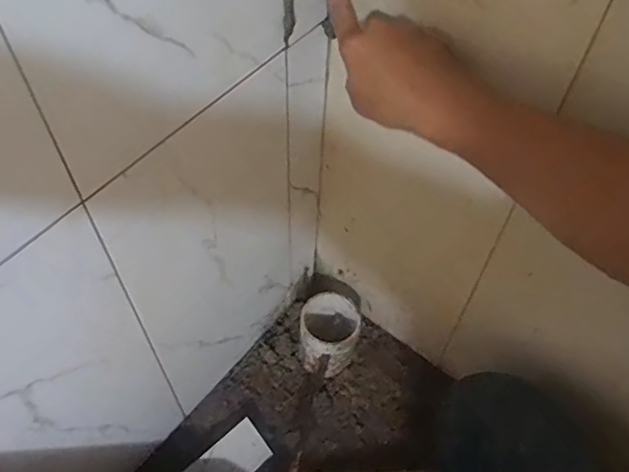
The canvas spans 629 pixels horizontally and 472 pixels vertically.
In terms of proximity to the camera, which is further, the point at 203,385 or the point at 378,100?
the point at 203,385

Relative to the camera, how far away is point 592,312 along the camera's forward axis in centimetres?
69.9

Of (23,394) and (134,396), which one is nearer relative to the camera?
(23,394)

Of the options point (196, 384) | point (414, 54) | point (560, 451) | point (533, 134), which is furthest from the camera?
point (196, 384)

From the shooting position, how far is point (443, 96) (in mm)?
464

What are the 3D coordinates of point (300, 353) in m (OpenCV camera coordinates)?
(-0.023, 0.192, 0.932)

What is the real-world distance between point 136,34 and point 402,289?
546mm

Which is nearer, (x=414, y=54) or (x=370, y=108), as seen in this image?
(x=414, y=54)

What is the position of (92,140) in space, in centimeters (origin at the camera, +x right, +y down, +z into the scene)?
(-16.3, -6.9, 42.2)

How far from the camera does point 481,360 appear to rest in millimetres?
813

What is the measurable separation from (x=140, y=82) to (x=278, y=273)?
48.9cm

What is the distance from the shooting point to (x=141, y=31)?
0.408m

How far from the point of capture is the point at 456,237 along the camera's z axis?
0.711 metres

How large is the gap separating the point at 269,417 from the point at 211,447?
0.315 ft

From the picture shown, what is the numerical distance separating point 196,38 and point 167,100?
0.174ft

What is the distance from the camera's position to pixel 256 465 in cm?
83.5

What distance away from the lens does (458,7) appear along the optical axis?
50.0cm

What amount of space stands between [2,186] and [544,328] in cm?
63.4

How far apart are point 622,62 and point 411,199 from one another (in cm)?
31.1

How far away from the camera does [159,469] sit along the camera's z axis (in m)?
0.801

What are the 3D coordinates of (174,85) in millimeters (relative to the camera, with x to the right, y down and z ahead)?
(-111, -119, 462)

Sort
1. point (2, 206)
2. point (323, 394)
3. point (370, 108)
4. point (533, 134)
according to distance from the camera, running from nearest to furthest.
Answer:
point (2, 206)
point (533, 134)
point (370, 108)
point (323, 394)

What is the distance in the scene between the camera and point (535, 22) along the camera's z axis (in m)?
0.461
